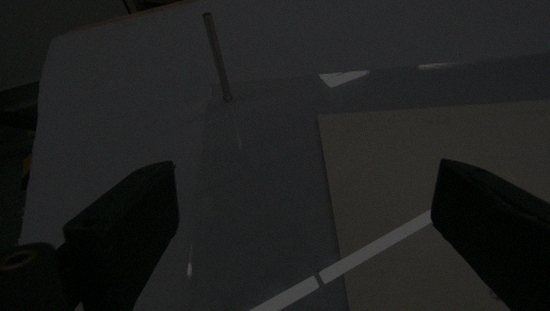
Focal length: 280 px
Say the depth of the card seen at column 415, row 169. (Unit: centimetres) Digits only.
17.3
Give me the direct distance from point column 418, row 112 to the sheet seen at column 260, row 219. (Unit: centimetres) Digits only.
13.9
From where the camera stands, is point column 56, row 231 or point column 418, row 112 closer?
point column 56, row 231
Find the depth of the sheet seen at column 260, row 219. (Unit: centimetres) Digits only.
15.9
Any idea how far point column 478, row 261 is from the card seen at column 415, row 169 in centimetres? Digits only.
10.5
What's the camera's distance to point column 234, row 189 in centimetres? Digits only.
17.3
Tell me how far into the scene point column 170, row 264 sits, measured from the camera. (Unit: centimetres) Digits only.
14.7
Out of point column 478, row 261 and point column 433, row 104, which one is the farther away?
point column 433, row 104
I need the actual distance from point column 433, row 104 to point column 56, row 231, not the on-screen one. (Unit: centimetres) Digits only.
26.4
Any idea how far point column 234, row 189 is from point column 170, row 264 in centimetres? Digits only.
5.4
